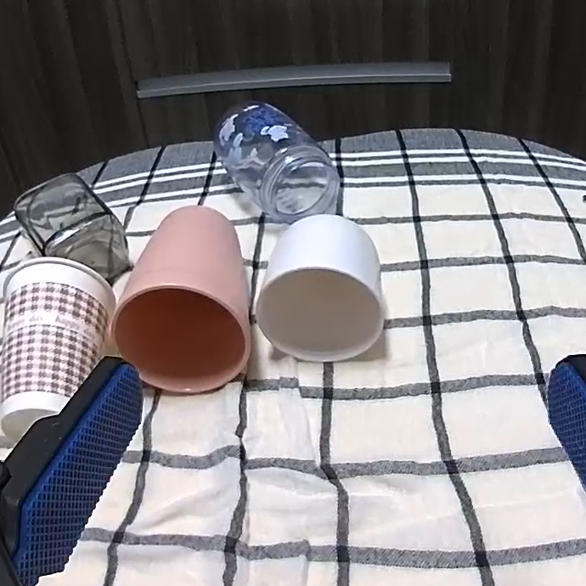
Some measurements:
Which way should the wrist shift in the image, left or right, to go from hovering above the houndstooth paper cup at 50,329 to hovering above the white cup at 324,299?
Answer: right
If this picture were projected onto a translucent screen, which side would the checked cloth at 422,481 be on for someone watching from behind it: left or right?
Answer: left
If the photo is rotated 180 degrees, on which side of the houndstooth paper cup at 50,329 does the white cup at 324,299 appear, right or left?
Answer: left
